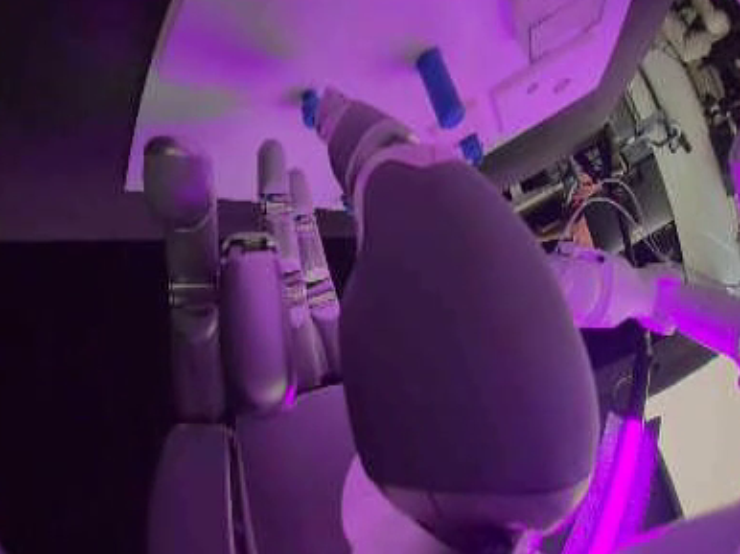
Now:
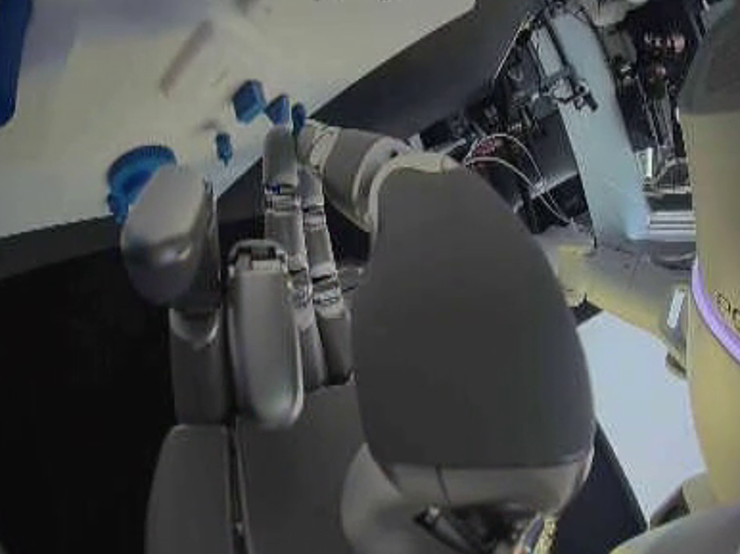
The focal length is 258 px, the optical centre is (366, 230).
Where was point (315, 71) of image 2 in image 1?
[502, 130]
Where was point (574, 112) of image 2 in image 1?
[668, 155]
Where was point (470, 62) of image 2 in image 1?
[586, 121]
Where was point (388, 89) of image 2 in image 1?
[530, 142]
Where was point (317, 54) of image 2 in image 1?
[508, 120]
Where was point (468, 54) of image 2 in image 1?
[586, 116]
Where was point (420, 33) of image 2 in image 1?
[562, 106]
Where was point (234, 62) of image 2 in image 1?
[473, 121]
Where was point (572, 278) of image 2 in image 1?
[663, 308]
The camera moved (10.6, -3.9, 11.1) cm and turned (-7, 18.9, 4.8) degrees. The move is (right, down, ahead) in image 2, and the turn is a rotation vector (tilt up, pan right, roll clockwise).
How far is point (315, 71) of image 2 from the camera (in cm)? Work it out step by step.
Same point in image 1: (502, 130)
Lens distortion: too large to triangulate
Estimated depth ≈ 20.7 cm
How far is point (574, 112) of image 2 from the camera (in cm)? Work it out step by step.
Same point in image 1: (668, 155)
Lens distortion: too large to triangulate
Estimated depth ≈ 198.1 cm
